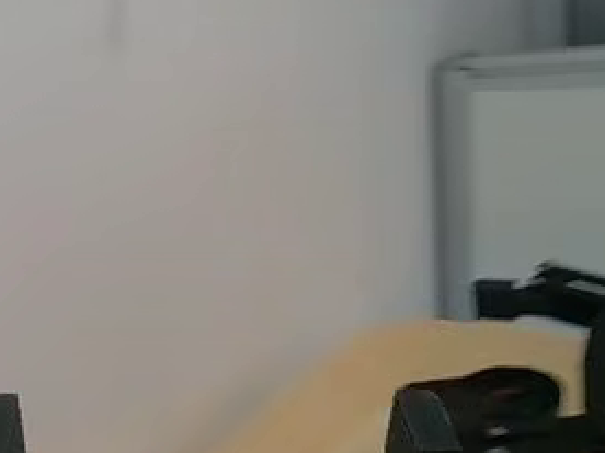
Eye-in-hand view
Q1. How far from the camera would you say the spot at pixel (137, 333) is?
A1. 54.0 cm

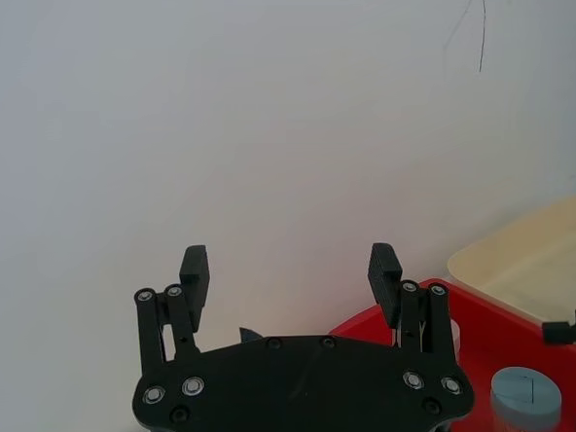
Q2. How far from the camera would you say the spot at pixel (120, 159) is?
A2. 38.0 cm

